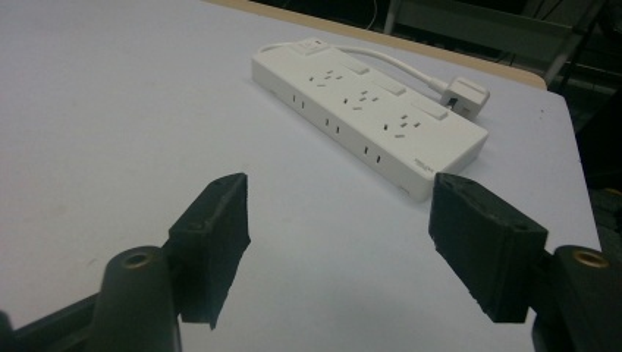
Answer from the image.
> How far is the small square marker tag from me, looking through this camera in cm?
Not in this picture
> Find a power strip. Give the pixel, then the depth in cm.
column 367, row 113, 26 centimeters
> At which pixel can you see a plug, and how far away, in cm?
column 467, row 96, 28 centimeters
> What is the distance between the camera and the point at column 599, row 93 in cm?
186
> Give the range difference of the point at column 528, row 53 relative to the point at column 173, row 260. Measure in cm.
135
